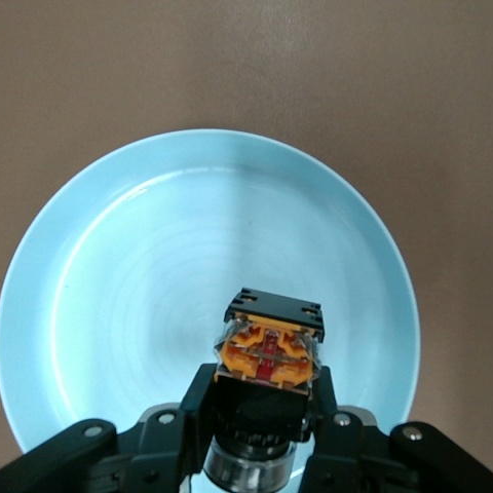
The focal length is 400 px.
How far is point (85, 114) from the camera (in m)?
0.202
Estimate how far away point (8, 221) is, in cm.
20.0
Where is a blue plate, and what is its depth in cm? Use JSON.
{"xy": [128, 267], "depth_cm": 19.1}
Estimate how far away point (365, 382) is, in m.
0.186
